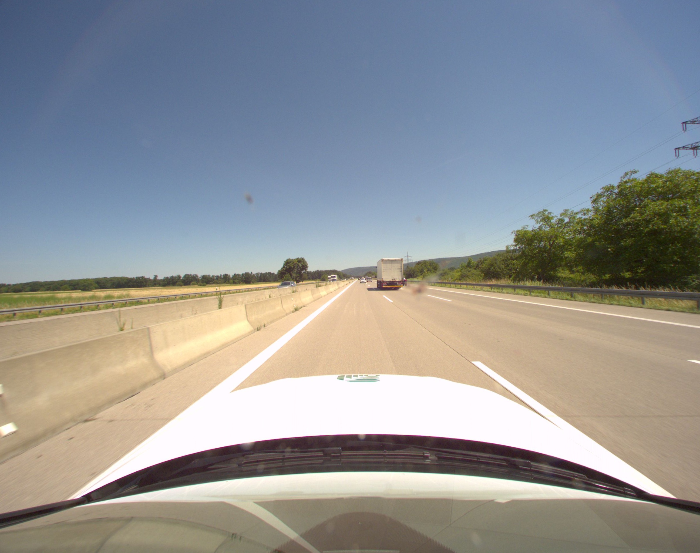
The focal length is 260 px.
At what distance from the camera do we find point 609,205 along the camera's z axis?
2036cm

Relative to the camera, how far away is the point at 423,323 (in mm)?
8658

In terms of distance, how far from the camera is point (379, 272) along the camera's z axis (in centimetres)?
3477

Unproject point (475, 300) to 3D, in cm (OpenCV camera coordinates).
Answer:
(748, 158, 1620)

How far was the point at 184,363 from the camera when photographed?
4.62m

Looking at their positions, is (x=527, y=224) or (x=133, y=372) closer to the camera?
(x=133, y=372)

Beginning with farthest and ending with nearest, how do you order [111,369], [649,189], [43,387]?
[649,189] → [111,369] → [43,387]

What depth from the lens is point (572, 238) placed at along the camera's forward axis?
81.9 feet

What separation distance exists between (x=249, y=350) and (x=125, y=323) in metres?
3.25

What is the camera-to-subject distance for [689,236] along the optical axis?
17.5m

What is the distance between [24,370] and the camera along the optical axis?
8.55 ft

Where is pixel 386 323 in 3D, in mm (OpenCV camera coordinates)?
(1059, 1600, 8748)

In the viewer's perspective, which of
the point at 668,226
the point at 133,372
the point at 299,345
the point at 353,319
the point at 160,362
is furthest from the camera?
the point at 668,226

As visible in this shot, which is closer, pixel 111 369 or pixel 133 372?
pixel 111 369

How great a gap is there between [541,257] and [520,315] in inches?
1009

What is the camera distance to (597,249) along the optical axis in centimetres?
2089

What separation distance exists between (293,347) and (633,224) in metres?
26.7

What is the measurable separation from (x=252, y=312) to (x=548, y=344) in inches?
306

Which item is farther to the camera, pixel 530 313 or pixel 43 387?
pixel 530 313

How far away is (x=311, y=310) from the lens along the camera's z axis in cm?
1303

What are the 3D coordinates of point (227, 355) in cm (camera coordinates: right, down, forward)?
(-257, 161, 530)

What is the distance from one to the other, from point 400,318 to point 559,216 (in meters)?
28.7

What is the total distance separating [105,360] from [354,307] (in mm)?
10687
